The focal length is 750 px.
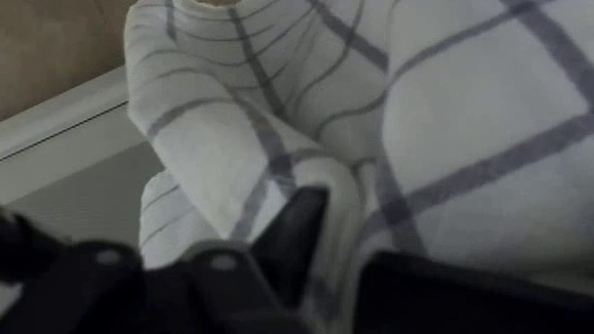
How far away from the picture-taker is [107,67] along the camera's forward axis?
2.994ft

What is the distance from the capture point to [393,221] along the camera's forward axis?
0.508ft

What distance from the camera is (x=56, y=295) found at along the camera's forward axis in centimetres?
10.7

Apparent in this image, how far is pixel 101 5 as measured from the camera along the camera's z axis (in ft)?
2.916

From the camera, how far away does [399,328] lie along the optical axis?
13.9cm

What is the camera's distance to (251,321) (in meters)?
0.106

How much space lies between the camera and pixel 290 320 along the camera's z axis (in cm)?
10.7

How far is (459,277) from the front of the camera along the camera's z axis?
5.27 inches
